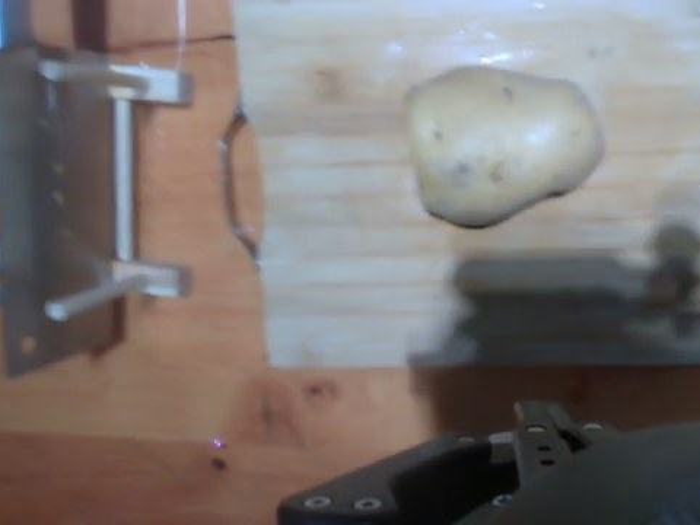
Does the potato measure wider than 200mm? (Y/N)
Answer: N
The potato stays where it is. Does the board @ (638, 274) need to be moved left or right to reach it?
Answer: left
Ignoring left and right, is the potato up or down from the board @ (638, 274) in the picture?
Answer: up
